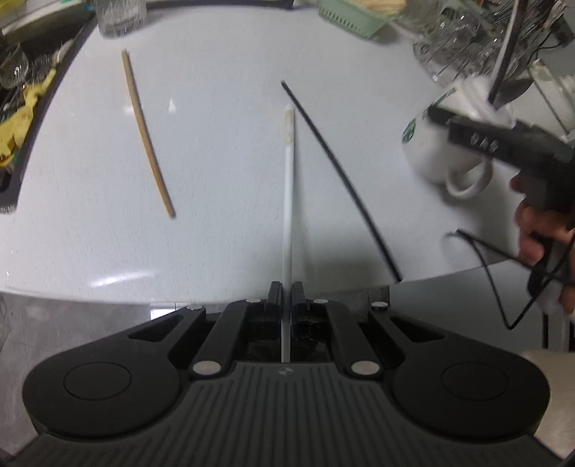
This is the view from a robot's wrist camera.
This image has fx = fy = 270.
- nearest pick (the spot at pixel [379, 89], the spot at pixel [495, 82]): The spot at pixel [495, 82]
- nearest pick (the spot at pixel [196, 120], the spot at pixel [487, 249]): The spot at pixel [196, 120]
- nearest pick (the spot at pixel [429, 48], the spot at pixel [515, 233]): The spot at pixel [515, 233]
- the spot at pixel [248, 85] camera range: 26.7cm
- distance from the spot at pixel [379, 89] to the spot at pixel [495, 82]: 17.6cm
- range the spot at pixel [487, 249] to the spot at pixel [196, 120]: 38.7cm
